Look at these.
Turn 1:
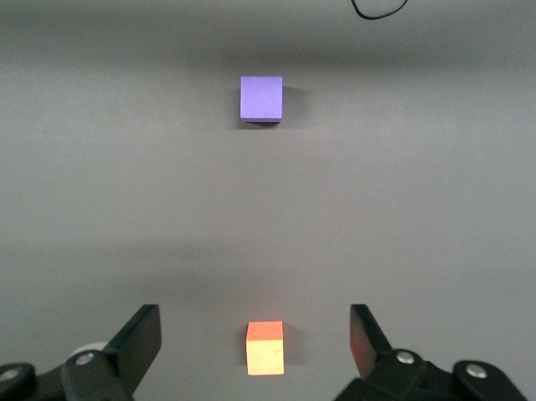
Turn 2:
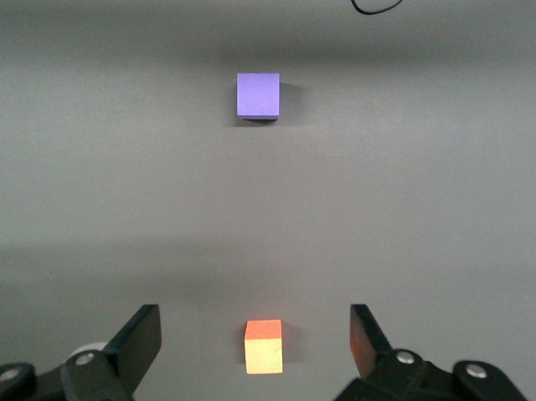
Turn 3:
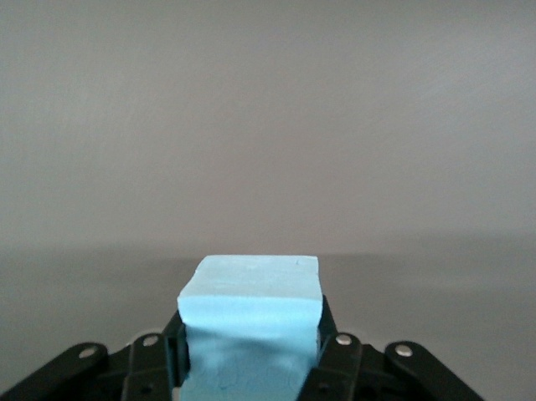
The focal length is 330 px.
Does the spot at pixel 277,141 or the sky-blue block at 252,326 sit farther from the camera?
The spot at pixel 277,141 is further.
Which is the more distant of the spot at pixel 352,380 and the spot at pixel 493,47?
The spot at pixel 493,47 sits farther back.
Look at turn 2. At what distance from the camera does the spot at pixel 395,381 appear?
The depth is 0.095 meters.
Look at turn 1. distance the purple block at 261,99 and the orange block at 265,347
The distance is about 0.398 meters.
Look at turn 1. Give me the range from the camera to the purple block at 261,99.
Maybe 0.471 meters.
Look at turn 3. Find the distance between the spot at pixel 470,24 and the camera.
0.264 meters.
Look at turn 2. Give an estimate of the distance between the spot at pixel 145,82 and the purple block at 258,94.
Around 0.193 meters.
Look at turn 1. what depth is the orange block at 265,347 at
0.535 meters or so.
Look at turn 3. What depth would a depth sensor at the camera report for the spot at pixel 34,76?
About 0.278 meters from the camera.
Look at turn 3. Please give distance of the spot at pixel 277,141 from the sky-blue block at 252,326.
About 0.183 meters, straight-line.
